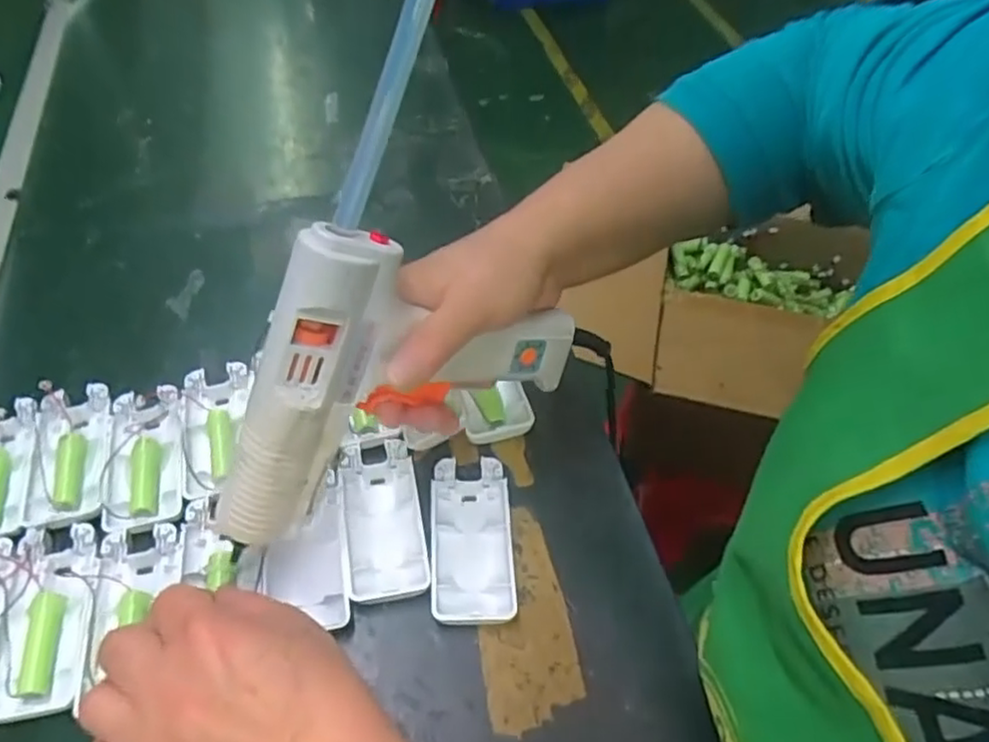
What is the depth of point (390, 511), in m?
0.391
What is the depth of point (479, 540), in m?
0.385
